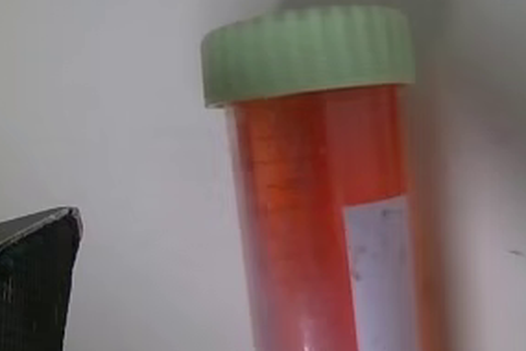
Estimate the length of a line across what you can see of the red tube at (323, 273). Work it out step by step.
True span ≈ 2.8 cm
Opposite edges: (247, 279), (417, 266)
Span in the image = √((417 - 247)² + (279 - 266)²) = 170 px
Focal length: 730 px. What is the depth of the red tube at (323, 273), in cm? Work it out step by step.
Distance from the camera = focal length · true span / span in the image = 730 · 2.8 / 170 = 12.0 cm
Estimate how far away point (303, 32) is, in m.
0.104
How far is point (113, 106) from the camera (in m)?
0.149
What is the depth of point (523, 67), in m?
0.122
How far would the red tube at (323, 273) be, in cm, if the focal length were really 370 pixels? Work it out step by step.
Distance from the camera = focal length · true span / span in the image = 370 · 2.8 / 170 = 6.1 cm
